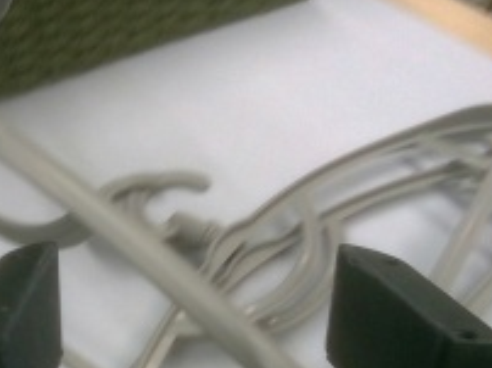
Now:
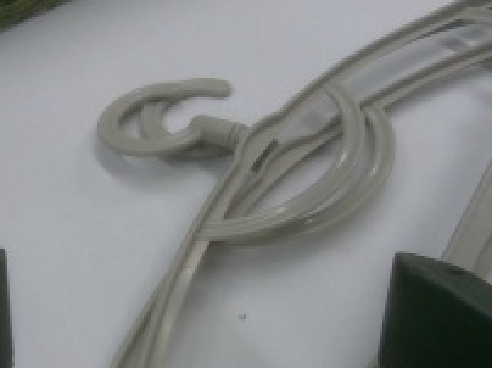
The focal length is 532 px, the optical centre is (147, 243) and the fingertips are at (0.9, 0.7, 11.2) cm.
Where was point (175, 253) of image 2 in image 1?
[147, 339]
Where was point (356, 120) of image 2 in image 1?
[315, 229]
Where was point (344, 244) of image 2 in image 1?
[297, 344]
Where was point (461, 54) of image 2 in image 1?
[415, 175]
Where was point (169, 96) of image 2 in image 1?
[154, 184]
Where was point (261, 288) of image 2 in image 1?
out of view
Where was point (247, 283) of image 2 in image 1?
out of view
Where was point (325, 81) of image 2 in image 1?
[293, 191]
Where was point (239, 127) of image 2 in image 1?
[214, 228]
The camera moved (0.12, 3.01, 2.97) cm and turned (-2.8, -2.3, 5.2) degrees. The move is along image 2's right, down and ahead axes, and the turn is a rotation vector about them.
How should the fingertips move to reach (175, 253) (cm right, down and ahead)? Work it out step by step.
Match in image 1: (147, 339)
Lens distortion: small
With the camera's turn undone = (147, 339) rotated by (2.8, 2.3, -5.2) degrees = (176, 311)
Shift in y = 311 - 253 = 58 px
Pixels from centre = 311 - 243 = 68 px
Depth = (focal length · move down - pixels from centre · move ahead) / shift = (532 · 3.01 - 68 · 2.97) / 58 = (1601.32 - 201.96) / 58 = 1399.36 / 58 = 24.1 cm
Right of the camera = (x - centre x) · depth / focal length = (175 - 147) · 24.1 / 532 = 1.3 cm
Down from the camera = (y - centre y) · depth / focal length = (253 - 243) · 24.1 / 532 = 0.5 cm
From the fingertips = (right, down, depth) - fingertips = (1.3, 0.5, 24.1) - (0.9, 0.7, 11.2) = (0.4, -0.2, 12.9) cm
Between the fingers? no
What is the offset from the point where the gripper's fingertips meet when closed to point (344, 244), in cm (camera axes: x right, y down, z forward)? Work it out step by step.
Match in image 1: (297, 344)
Lens distortion: small
With the camera's turn undone = (297, 344) rotated by (2.8, 2.3, -5.2) degrees = (327, 303)
Shift in y = 303 - 244 = 59 px
Pixels from centre = 303 - 243 = 60 px
Depth = (focal length · move down - pixels from centre · move ahead) / shift = (532 · 3.01 - 60 · 2.97) / 59 = (1601.32 - 178.2) / 59 = 1423.12 / 59 = 24.1 cm
Right of the camera = (x - centre x) · depth / focal length = (344 - 147) · 24.1 / 532 = 8.9 cm
Down from the camera = (y - centre y) · depth / focal length = (244 - 243) · 24.1 / 532 = 0.0 cm
From the fingertips = (right, down, depth) - fingertips = (8.9, 0.0, 24.1) - (0.9, 0.7, 11.2) = (8.0, -0.7, 12.9) cm
Between the fingers? no
